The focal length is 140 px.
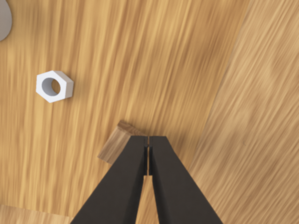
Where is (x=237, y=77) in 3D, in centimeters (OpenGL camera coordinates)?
(6.7, 2.6, -11.0)

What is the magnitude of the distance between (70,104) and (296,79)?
17.6 centimetres

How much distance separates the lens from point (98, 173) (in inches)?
4.95

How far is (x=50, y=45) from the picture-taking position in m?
0.10

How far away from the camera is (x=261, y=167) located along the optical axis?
0.13m

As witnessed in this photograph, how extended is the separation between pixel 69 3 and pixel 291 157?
8.40 inches

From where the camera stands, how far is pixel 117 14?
97 millimetres

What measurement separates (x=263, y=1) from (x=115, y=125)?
0.450 ft

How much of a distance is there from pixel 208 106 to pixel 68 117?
110 millimetres

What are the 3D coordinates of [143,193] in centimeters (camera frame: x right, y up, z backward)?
(-0.6, -7.5, -13.1)

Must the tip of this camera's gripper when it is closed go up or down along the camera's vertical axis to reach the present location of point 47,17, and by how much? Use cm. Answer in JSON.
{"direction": "up", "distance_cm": 9.0}

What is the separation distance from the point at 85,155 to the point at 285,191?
7.41 inches

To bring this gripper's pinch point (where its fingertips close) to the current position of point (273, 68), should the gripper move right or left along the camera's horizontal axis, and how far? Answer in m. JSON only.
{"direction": "right", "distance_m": 0.095}

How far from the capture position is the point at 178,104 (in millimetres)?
112

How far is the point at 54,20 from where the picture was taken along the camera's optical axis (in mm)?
97

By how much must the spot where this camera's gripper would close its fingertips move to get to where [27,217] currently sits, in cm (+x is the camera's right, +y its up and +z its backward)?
(-11.6, -7.5, -3.6)

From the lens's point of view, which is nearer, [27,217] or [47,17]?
[47,17]

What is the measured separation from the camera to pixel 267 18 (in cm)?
10.1

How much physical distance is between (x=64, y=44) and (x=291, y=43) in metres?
0.16

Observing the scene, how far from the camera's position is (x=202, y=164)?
0.418 feet

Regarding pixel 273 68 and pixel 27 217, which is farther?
pixel 27 217

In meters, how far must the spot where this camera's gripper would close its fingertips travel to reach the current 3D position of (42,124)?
0.09

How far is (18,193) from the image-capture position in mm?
129

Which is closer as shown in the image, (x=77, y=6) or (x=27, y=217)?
(x=77, y=6)

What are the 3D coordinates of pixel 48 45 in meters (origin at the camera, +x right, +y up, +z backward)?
(-0.071, 0.047, -0.101)
